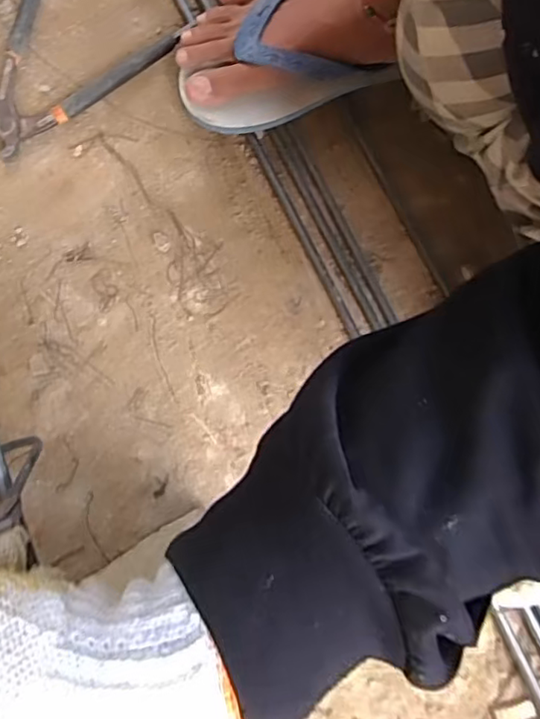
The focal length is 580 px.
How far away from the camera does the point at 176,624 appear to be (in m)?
0.207

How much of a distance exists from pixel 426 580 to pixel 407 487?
1.05 inches

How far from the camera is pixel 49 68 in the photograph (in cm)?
41.8

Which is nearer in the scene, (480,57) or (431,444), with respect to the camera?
(431,444)

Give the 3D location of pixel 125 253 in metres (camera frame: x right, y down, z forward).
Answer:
(-0.120, -0.087, 0.456)

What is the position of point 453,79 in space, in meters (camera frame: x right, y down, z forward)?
(0.098, -0.154, 0.314)

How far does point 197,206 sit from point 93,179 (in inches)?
3.58

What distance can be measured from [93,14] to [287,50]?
181 millimetres

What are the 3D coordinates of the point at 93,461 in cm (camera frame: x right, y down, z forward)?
(-14.2, 7.3, 46.8)

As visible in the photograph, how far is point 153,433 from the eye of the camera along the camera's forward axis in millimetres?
476

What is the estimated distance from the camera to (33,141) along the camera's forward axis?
0.426 m

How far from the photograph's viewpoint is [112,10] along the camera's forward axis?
428mm

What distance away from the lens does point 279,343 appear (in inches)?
19.35

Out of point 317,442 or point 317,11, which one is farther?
point 317,11

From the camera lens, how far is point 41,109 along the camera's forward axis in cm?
42.3

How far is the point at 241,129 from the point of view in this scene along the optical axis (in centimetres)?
43.6

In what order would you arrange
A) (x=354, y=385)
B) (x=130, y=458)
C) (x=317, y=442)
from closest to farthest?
1. (x=317, y=442)
2. (x=354, y=385)
3. (x=130, y=458)

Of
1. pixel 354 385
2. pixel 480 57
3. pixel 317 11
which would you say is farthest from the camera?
pixel 317 11

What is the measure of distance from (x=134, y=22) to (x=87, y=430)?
0.345m

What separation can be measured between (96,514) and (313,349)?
211 mm

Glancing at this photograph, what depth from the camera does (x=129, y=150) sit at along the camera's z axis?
44.6 cm

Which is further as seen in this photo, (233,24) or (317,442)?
(233,24)

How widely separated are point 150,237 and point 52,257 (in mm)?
83
